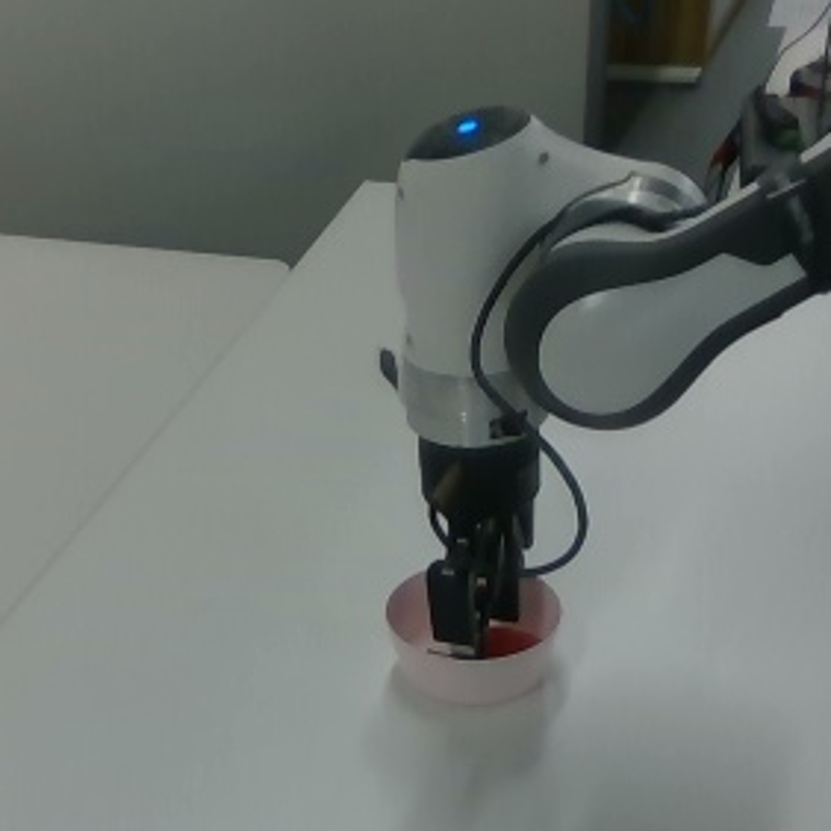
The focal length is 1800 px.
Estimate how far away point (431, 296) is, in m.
1.006
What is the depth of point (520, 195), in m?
0.973
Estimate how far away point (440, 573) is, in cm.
108.7
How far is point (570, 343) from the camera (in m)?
0.905
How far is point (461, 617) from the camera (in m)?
1.100
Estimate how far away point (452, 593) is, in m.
1.091
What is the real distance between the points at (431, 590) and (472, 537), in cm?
4.1
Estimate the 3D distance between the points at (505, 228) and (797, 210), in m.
0.171
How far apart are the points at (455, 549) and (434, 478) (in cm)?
4.6
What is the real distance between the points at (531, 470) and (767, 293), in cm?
23.0
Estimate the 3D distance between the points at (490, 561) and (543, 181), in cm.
24.5
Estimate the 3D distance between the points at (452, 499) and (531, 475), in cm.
5.0
